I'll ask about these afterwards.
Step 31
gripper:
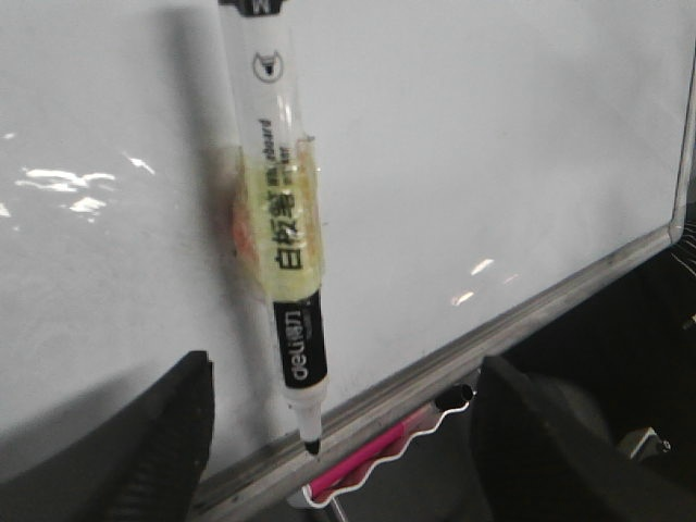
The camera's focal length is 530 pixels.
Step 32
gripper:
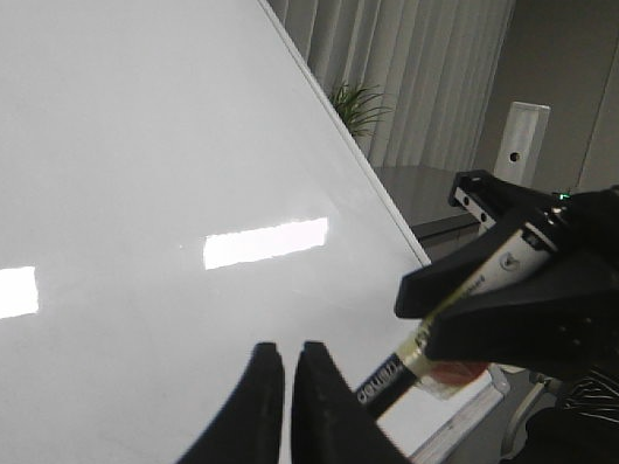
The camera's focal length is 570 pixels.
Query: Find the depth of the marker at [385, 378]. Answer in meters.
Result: 0.229 metres
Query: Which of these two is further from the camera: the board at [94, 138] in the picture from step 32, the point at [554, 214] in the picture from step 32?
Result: The board at [94, 138] in the picture from step 32
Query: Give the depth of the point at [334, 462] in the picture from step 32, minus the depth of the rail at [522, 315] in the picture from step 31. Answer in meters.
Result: -0.208 metres
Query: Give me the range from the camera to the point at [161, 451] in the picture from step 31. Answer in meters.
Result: 0.082 metres
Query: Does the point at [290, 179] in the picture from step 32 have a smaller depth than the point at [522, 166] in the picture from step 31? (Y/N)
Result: N
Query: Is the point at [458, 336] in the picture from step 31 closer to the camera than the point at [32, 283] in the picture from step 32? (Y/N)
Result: Y
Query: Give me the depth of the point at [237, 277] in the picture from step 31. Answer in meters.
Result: 0.161 metres
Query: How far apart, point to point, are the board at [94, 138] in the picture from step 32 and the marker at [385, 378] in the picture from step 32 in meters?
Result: 0.279 metres
